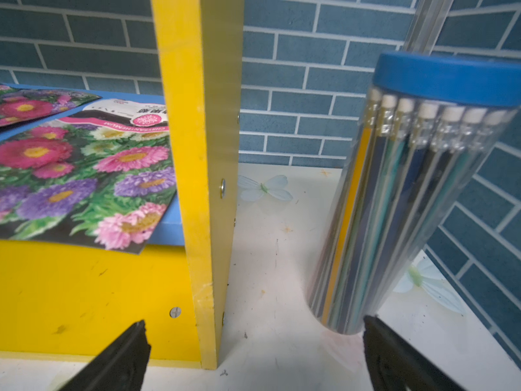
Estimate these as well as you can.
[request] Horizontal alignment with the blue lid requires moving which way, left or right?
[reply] right
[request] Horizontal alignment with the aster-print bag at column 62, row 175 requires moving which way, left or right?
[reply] left
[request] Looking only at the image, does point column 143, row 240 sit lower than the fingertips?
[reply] no
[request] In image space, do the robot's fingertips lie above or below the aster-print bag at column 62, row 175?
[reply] below
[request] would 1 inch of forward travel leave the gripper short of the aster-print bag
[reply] yes
